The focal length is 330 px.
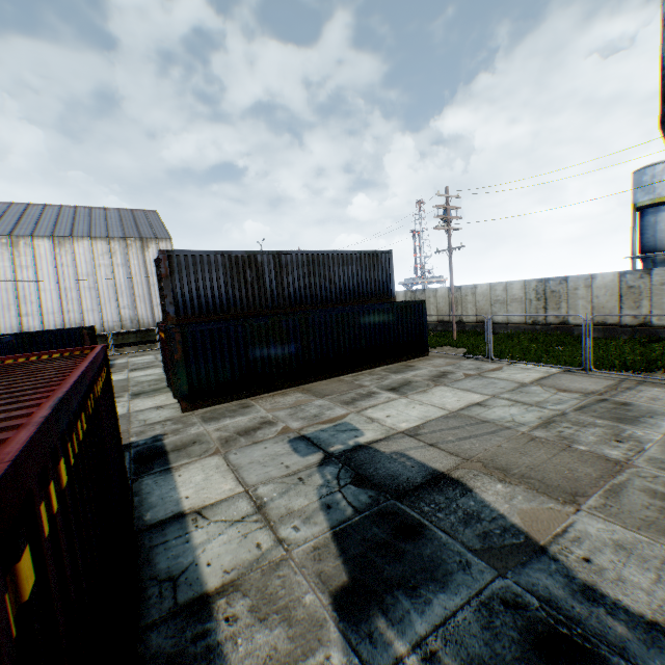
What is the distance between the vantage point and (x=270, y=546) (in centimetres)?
488

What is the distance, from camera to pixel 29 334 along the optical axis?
18891 mm

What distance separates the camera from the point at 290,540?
495 cm

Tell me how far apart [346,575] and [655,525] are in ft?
14.3

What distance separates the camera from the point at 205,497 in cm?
629

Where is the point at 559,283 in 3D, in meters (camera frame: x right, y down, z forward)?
(13.66, -2.97, 20.00)

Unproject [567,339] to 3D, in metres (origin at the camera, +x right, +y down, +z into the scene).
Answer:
(12.77, 0.37, 18.05)

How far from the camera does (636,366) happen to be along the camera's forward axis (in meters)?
12.4

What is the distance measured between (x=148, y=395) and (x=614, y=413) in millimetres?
16414

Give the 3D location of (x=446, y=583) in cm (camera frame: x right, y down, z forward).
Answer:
(137, 303, 401)

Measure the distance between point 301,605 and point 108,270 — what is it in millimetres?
37051

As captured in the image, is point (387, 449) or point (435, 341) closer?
point (387, 449)

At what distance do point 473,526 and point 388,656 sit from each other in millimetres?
2284

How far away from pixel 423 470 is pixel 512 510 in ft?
5.65

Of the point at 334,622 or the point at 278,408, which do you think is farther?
the point at 278,408

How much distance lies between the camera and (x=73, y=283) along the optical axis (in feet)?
102

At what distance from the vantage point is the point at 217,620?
379cm

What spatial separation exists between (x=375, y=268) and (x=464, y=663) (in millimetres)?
17208

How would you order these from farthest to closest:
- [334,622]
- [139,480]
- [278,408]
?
[278,408] → [139,480] → [334,622]

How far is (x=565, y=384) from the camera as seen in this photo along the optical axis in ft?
36.2

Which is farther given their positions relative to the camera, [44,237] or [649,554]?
[44,237]

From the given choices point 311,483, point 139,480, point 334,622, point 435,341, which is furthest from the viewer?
point 435,341

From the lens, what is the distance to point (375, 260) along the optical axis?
18891mm
